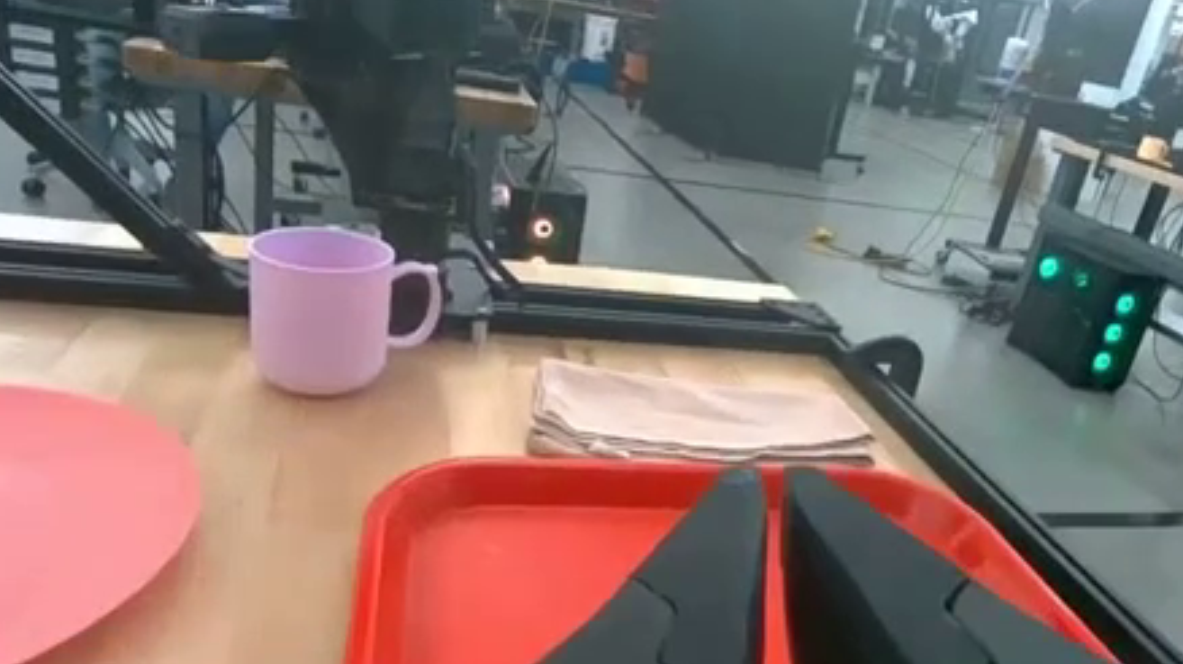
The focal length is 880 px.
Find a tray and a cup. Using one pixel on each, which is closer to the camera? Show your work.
Tray: at (509, 543), depth ≈ 44.9 cm
Cup: at (298, 344), depth ≈ 53.5 cm
Depths: 44.9 < 53.5
Answer: tray
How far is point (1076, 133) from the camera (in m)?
3.502
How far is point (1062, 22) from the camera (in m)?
3.607
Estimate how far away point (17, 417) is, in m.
0.454
